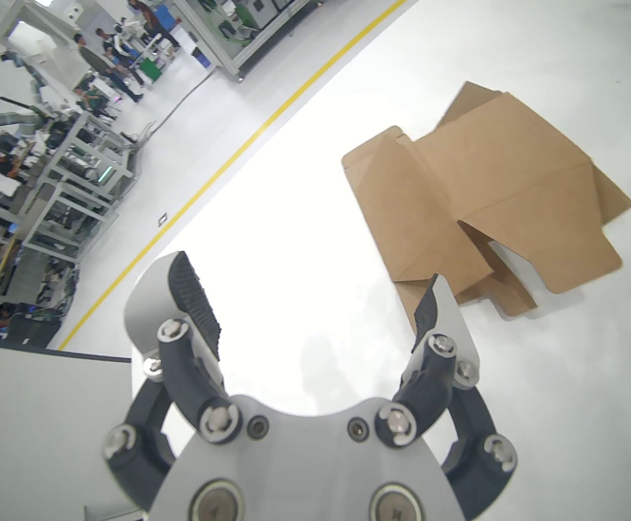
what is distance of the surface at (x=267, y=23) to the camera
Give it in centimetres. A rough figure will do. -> approx. 221 cm
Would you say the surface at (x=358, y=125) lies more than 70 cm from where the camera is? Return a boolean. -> false
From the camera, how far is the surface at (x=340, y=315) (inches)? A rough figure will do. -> approx. 9 in
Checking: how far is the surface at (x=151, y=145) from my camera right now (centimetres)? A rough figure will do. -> approx. 323 cm
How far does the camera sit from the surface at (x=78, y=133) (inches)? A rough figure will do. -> approx. 123 in
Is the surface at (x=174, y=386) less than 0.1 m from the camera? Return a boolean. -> true
